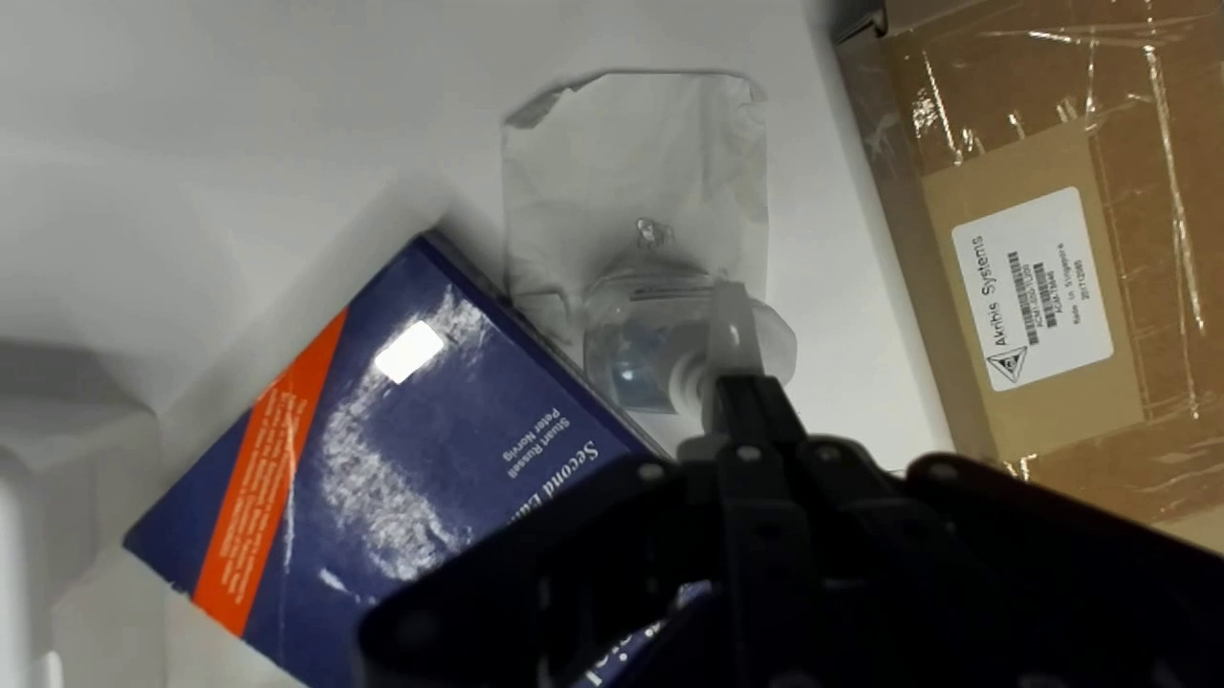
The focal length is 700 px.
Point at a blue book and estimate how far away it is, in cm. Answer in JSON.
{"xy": [426, 423], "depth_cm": 28.9}
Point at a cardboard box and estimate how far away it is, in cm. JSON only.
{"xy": [1038, 106], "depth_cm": 27.9}
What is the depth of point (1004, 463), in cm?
31.7
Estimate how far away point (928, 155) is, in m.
0.28
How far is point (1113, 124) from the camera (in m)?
0.28
